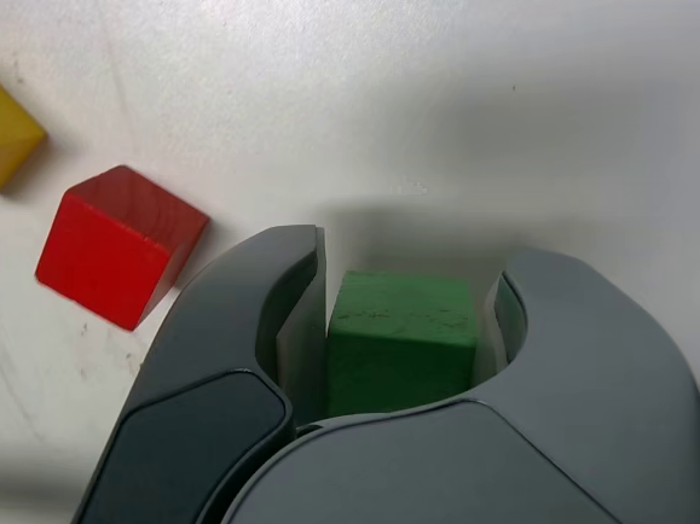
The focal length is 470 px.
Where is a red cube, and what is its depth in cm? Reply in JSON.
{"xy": [123, 236], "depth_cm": 16.2}
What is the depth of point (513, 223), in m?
0.18
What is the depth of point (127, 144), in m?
0.18
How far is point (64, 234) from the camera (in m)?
0.16
